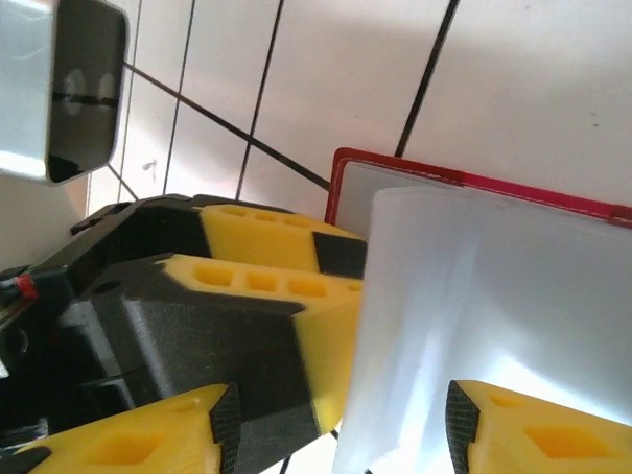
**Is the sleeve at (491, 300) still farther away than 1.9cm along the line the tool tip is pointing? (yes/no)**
yes

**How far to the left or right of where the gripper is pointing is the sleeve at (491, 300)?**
right 1.9in

